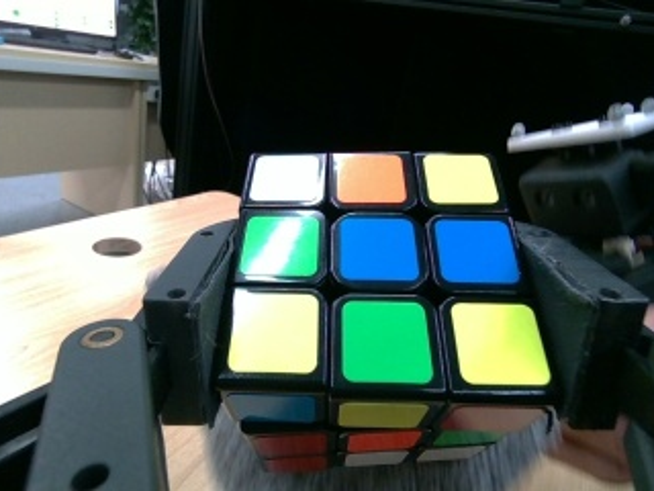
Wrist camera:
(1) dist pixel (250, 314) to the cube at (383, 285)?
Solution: about 2.5 centimetres
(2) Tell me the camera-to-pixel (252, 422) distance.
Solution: about 8.7 centimetres
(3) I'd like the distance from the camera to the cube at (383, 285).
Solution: about 8.3 centimetres
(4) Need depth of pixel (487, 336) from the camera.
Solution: about 7.5 centimetres
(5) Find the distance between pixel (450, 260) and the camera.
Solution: about 8.5 centimetres
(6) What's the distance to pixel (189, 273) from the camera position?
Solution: about 7.7 centimetres
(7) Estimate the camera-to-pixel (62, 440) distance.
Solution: about 4.9 centimetres
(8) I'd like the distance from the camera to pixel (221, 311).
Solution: about 8.2 centimetres
